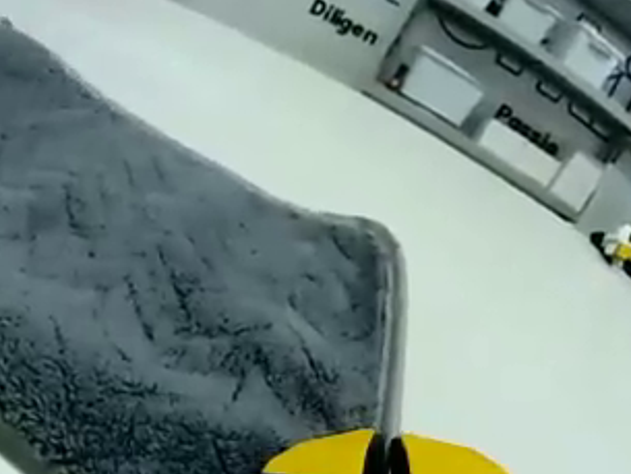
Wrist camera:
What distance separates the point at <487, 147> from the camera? 205.9cm
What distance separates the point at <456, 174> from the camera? 63.5cm
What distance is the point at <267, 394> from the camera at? 12.8cm
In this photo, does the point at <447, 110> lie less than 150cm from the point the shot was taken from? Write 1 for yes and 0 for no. 0
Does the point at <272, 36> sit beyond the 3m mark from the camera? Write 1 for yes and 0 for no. 0
